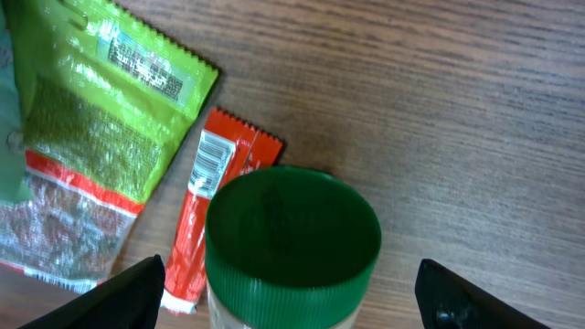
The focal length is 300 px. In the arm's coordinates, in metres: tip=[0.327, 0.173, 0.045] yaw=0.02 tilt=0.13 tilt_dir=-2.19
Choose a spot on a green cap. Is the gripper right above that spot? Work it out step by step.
Green cap: pixel (293, 236)
Spot straight below the gripper: (289, 272)
Offset right in the picture ≈ 0.000 m
Offset up in the picture ≈ 0.003 m
Picture right, in the arm's axes = (cos(yaw), sin(yaw)) = (cos(0.02), sin(0.02)) = (1.000, 0.020)
Picture up, in the arm's axes = (-sin(yaw), cos(yaw)) = (-0.020, 1.000)
Move = offset right × picture right + offset up × picture up = 0.000 × (1.000, 0.020) + 0.003 × (-0.020, 1.000) = (0.000, 0.003) m
Goal = tip + move = (0.327, 0.173) + (0.000, 0.003) = (0.327, 0.176) m
Length of the move = √(0.000² + 0.003²) = 0.003 m
Lined up (within 0.02 m)? 0.003 < 0.02, so yes
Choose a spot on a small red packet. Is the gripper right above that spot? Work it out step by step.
Small red packet: pixel (239, 150)
Spot straight below the gripper: (289, 272)
Offset right in the picture ≈ -0.028 m
Offset up in the picture ≈ 0.016 m
Picture right, in the arm's axes = (cos(yaw), sin(yaw)) = (cos(0.02), sin(0.02)) = (1.000, 0.020)
Picture up, in the arm's axes = (-sin(yaw), cos(yaw)) = (-0.020, 1.000)
Move = offset right × picture right + offset up × picture up = -0.028 × (1.000, 0.020) + 0.016 × (-0.020, 1.000) = (-0.028, 0.015) m
Goal = tip + move = (0.327, 0.173) + (-0.028, 0.015) = (0.299, 0.188) m
Length of the move = √((-0.028)² + 0.015²) = 0.032 m
Lined up (within 0.02 m)? 0.032 ≥ 0.02, so no
